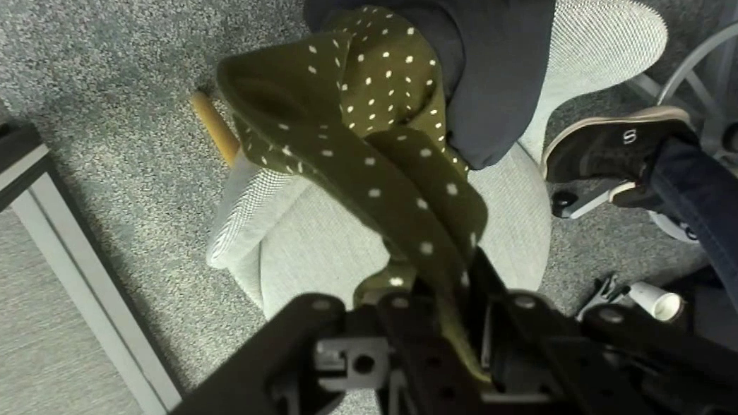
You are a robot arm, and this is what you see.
[request] Report the depth value at pixel [128, 357]. Measure in cm.
[reply] 114 centimetres
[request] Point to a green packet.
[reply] can't see any green packet
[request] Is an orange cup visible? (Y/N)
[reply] N
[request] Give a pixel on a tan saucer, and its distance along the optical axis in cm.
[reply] no tan saucer in view
